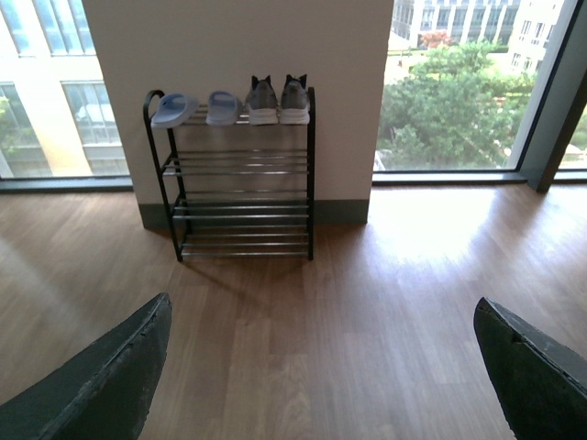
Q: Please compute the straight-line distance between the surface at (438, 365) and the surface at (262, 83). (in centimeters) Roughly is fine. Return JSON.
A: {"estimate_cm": 93}
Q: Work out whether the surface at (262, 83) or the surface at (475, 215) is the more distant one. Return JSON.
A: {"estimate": "surface at (475, 215)"}
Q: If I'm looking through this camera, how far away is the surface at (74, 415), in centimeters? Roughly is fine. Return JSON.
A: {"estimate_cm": 6}
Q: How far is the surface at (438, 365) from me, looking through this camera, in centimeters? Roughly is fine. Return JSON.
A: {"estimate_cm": 93}
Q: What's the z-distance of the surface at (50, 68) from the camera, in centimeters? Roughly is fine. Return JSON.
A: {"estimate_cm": 152}
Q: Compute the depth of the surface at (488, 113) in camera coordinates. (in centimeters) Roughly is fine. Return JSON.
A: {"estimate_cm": 171}
